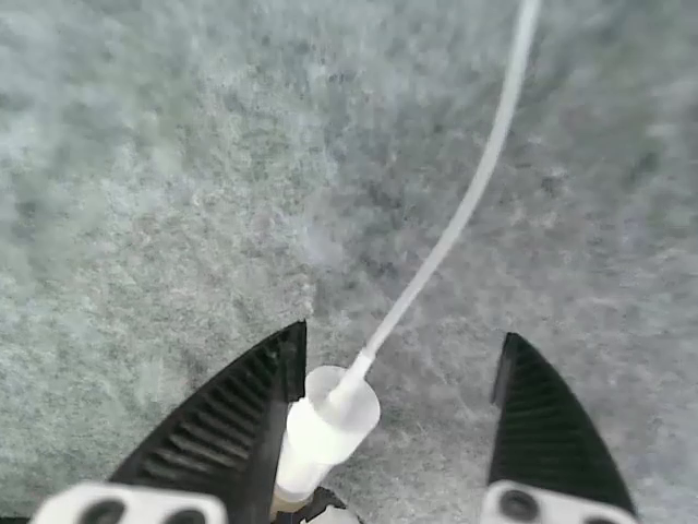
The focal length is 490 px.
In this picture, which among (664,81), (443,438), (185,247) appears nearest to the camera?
(664,81)

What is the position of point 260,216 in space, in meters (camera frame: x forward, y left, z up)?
(0.127, 0.026, 0.012)

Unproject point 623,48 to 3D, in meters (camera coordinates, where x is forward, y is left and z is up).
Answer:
(0.108, -0.058, 0.047)

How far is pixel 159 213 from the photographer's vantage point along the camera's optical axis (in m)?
0.13

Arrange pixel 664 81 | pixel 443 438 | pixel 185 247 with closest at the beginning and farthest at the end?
pixel 664 81 < pixel 185 247 < pixel 443 438

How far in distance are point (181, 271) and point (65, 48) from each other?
59 mm

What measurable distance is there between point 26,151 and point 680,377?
189 millimetres

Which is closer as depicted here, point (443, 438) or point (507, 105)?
point (507, 105)

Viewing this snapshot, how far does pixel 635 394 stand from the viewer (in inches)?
5.92

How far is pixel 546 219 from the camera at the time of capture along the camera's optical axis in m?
0.12

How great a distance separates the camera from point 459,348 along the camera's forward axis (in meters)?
0.14

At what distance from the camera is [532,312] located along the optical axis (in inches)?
5.39

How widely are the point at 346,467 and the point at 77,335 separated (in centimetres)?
9.4

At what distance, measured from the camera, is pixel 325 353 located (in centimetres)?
14.6

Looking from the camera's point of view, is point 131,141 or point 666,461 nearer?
point 131,141

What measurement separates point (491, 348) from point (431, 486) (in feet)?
0.20

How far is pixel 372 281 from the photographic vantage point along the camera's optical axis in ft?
0.44

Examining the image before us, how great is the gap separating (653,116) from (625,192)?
0.02 meters

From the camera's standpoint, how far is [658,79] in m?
0.11

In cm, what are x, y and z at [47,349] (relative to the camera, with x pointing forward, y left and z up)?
(14.8, 9.4, -2.6)

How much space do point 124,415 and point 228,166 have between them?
9.4 centimetres

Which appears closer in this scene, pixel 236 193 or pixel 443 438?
pixel 236 193

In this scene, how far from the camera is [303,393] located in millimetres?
129
